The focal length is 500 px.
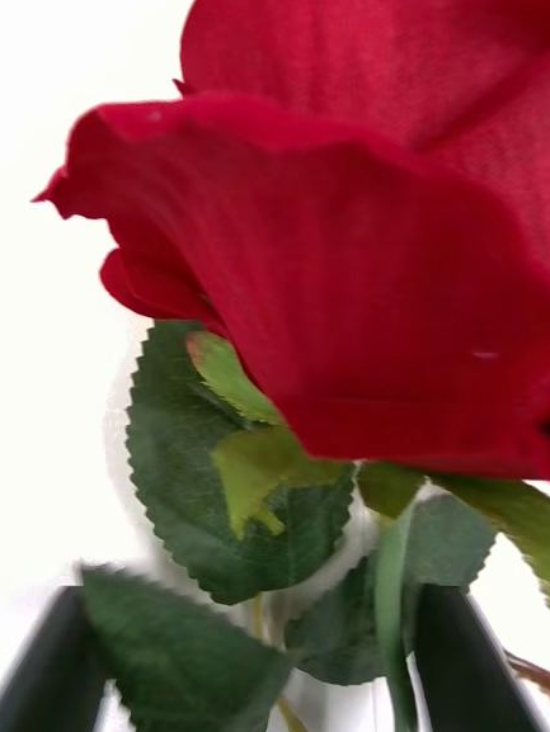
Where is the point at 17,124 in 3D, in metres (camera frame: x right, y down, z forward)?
(-0.053, -0.050, 0.100)

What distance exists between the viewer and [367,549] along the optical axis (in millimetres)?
121

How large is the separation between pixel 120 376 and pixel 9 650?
0.066 meters

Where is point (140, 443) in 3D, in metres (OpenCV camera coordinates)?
(-0.028, 0.016, 0.102)

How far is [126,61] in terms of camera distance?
10.1 cm

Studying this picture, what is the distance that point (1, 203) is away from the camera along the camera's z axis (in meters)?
0.101

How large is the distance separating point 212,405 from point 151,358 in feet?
0.054

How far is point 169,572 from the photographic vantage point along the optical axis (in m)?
0.111

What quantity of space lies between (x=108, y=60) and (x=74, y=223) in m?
0.035

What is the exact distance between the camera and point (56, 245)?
0.337 ft

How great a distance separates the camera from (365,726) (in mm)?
122

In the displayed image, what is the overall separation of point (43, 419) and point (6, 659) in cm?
5.4

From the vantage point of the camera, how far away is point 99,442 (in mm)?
107

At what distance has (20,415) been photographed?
10.5 cm

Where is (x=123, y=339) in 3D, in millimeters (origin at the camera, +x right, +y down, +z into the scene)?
(-32, -6, 106)

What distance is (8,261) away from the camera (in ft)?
0.334
